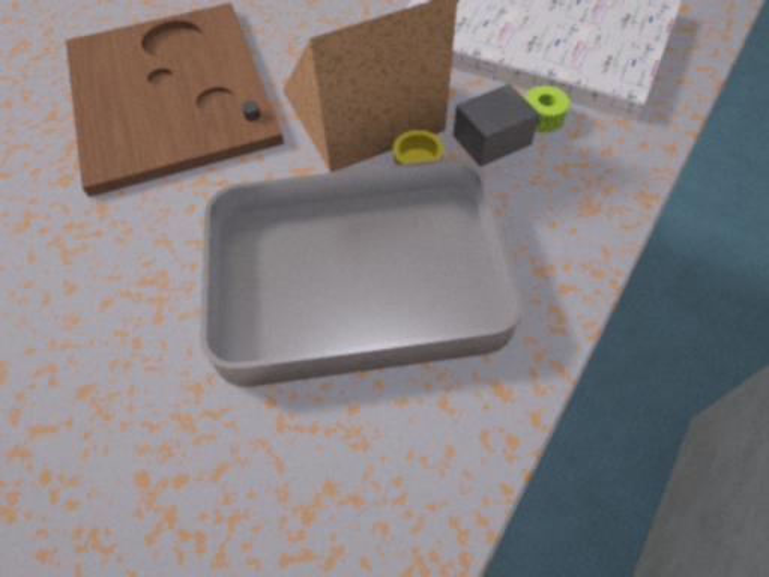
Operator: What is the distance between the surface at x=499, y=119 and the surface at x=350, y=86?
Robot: 10.2cm
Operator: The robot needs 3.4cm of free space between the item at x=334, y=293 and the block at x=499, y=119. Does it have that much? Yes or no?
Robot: no
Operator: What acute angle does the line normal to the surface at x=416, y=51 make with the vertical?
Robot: 90 degrees
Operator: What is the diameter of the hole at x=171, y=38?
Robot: 4.9cm
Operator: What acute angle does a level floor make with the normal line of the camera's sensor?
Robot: 59 degrees
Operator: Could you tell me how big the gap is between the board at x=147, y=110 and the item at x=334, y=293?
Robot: 4.9cm
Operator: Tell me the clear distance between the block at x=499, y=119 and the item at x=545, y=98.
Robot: 0.7cm
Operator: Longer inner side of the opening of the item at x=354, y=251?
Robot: 16.6cm
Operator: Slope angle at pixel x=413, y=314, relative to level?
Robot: 0 degrees
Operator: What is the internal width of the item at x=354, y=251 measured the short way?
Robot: 11.9cm
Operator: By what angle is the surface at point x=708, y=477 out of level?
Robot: 90 degrees
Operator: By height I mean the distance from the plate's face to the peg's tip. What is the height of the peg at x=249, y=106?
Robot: 0.8cm
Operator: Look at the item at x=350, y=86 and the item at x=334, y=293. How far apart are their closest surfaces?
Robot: 2.4cm
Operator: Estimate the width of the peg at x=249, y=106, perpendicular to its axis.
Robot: 1.2cm
